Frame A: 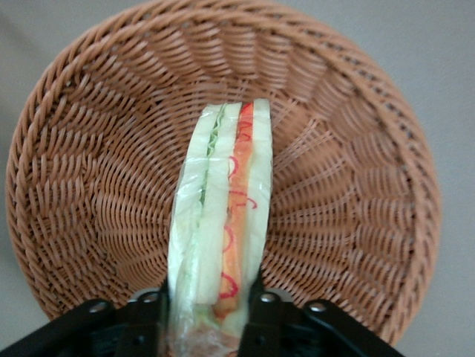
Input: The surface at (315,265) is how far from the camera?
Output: approximately 230 mm
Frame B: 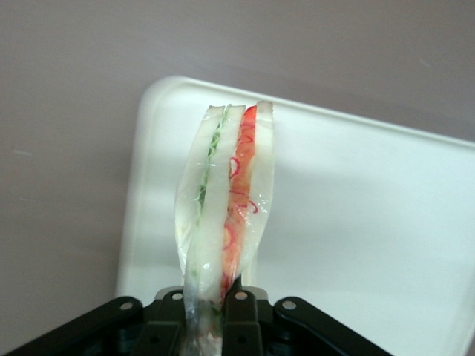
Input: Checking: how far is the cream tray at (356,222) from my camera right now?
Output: approximately 282 mm
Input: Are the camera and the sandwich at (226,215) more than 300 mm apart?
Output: no
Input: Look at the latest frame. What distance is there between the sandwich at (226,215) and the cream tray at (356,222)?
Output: approximately 193 mm
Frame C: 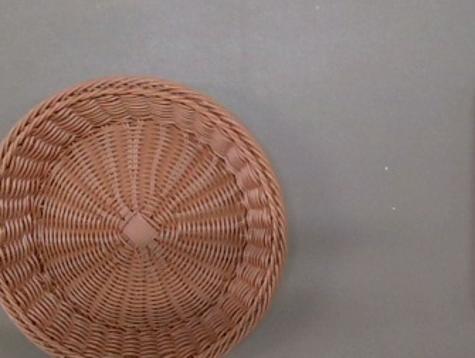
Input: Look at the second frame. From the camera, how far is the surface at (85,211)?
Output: approximately 264 mm
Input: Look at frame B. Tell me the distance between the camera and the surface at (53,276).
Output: approximately 275 mm
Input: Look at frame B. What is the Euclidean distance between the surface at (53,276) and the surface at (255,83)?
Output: approximately 263 mm
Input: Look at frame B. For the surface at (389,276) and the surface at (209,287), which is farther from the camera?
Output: the surface at (389,276)
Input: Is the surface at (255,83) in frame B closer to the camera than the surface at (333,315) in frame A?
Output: no
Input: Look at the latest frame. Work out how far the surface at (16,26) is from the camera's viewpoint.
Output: approximately 547 mm
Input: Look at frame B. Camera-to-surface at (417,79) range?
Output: approximately 258 mm
